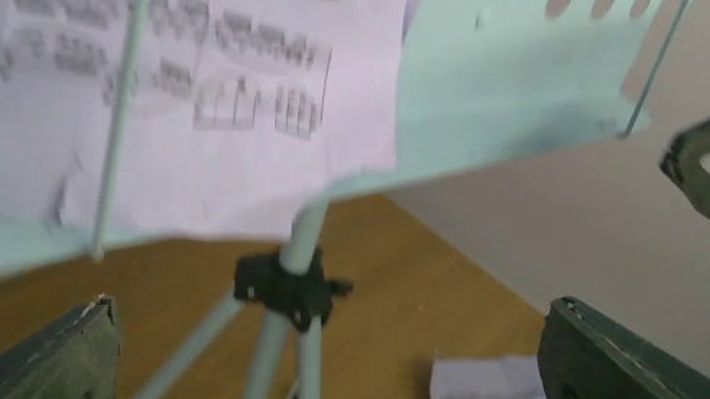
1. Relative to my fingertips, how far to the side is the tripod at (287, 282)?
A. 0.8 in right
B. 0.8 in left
B. 0.8 in left
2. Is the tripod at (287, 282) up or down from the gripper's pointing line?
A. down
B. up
A. down
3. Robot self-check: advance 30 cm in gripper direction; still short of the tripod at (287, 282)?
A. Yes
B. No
B. No
